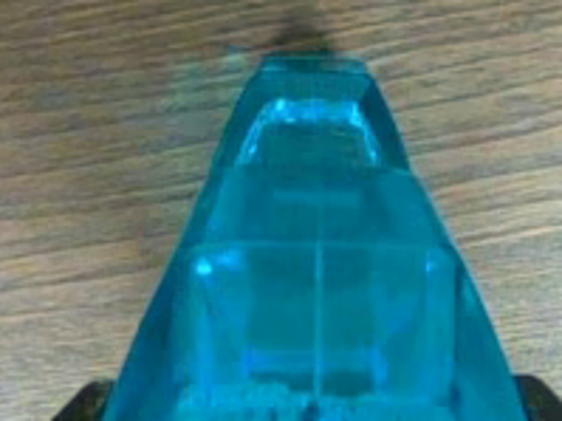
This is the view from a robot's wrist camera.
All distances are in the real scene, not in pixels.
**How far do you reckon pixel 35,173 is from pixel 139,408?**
133 millimeters

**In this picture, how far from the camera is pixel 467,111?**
194 millimeters

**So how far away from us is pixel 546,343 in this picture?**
206 millimeters

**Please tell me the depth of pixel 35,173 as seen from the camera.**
199 millimeters

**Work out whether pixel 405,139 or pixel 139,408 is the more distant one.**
pixel 405,139

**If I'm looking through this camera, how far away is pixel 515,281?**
203 millimeters

